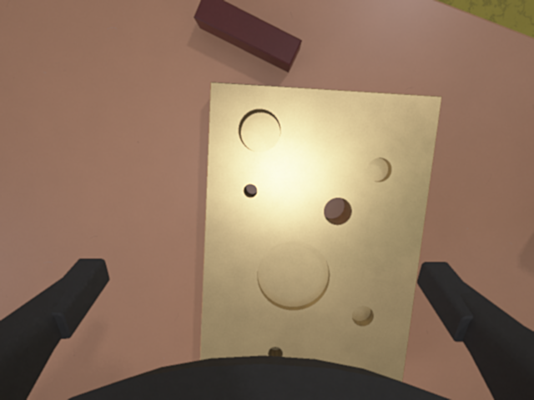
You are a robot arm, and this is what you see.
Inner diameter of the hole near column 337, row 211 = 17 millimetres
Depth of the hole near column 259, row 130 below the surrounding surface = 18 millimetres
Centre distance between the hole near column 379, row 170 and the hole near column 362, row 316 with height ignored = 94 millimetres
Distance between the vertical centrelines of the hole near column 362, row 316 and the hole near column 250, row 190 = 109 millimetres
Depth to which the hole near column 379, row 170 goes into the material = 7 millimetres
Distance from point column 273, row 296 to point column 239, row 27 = 167 millimetres
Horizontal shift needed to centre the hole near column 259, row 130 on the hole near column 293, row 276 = 94 millimetres
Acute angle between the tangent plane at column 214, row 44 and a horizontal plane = 0°
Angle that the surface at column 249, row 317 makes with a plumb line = 90°
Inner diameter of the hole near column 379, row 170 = 15 millimetres
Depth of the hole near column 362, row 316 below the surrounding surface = 7 millimetres
